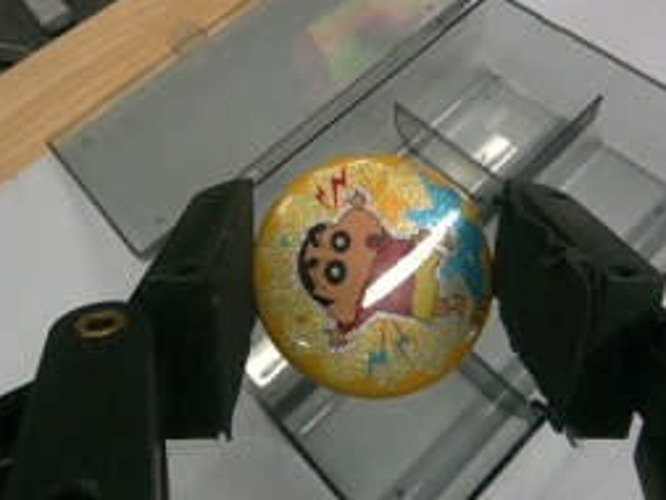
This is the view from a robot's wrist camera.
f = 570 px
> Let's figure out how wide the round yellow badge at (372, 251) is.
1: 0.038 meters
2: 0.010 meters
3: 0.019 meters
1: 0.038 meters
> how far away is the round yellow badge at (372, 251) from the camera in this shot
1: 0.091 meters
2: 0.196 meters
1: 0.091 meters
